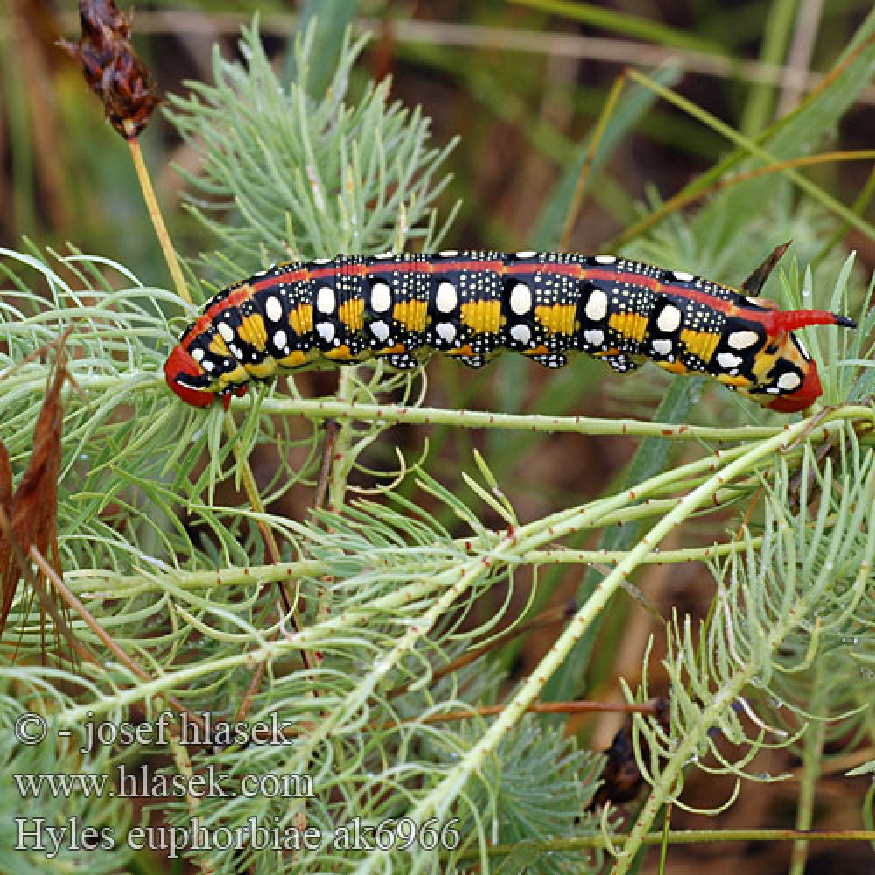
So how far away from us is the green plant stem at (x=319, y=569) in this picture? Depth: 7.1 inches.
